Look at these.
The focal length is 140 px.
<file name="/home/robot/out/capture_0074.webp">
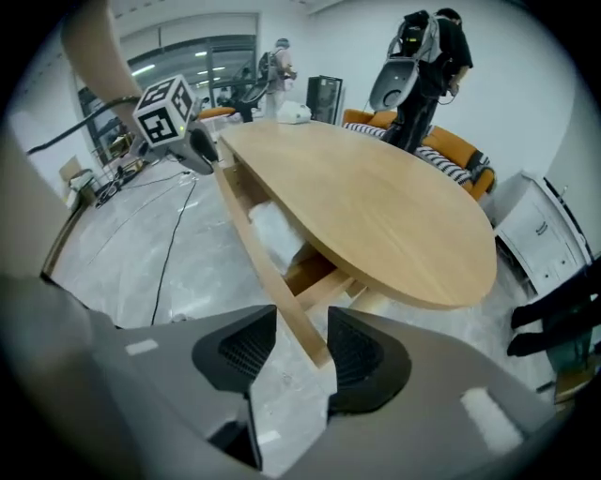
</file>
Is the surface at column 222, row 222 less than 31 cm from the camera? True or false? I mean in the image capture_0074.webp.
False.

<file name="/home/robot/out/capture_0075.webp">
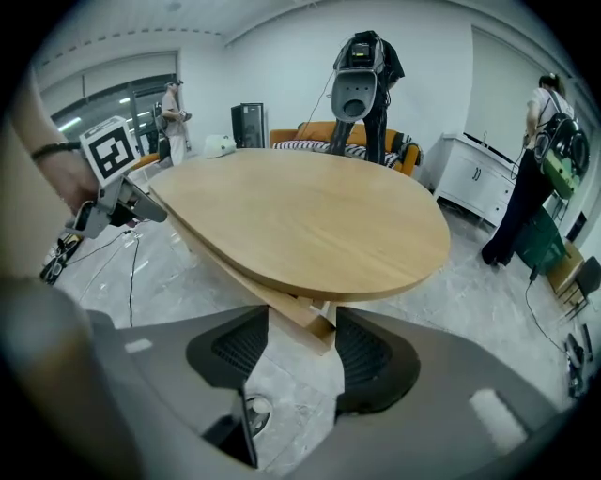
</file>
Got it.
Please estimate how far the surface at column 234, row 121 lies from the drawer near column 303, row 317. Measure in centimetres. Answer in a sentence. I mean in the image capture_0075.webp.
The distance is about 315.4 cm.

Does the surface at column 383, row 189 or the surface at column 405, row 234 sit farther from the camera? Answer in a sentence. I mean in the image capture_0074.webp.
I think the surface at column 383, row 189.

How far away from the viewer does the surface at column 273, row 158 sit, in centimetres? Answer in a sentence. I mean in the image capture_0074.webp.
I'd say 23.0 cm.

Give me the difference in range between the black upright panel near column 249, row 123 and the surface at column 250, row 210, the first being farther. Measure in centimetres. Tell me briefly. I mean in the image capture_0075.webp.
Something like 191.5 cm.

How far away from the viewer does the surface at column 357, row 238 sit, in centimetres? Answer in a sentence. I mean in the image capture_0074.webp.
The depth is 11.8 cm.

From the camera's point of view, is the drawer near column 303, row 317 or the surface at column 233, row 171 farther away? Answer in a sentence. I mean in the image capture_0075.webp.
The surface at column 233, row 171 is deeper.

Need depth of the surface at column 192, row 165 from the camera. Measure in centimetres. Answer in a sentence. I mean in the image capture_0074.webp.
It's 22.4 cm away.

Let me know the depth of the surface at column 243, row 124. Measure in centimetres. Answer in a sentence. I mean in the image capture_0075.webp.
It's 204.3 cm away.

